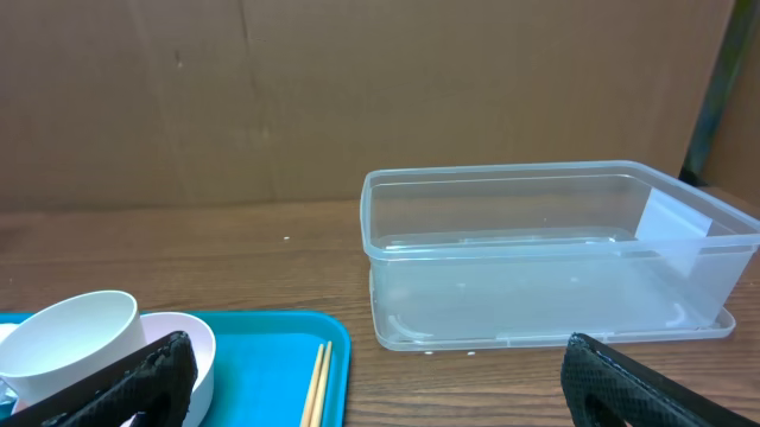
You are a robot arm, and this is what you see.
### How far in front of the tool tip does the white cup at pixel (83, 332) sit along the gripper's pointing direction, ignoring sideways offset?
12.5 cm

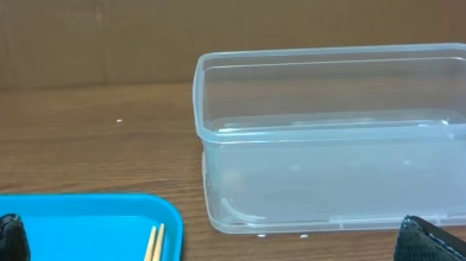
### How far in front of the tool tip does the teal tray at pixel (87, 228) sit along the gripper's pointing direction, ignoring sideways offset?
19.2 cm

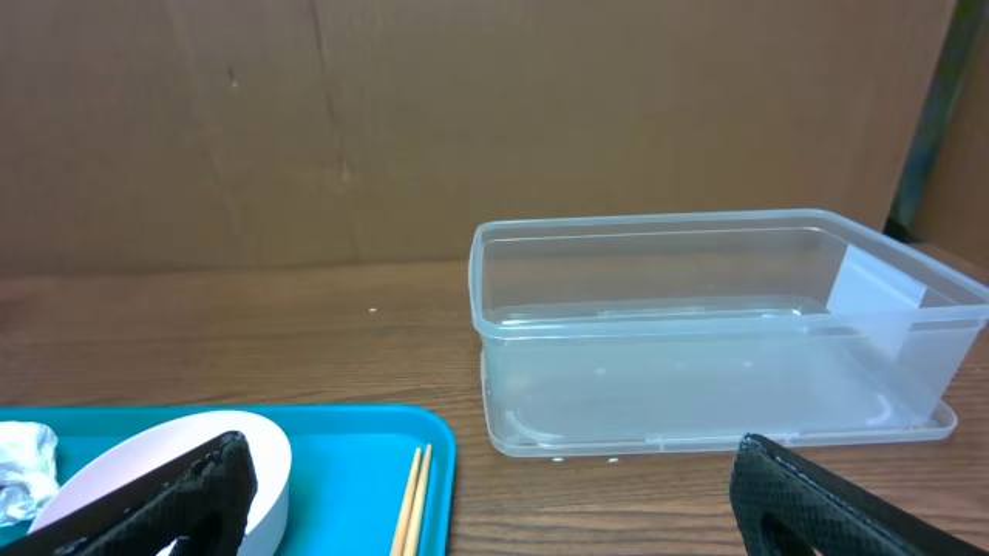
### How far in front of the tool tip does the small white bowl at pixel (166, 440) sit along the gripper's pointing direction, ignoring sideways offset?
15.5 cm

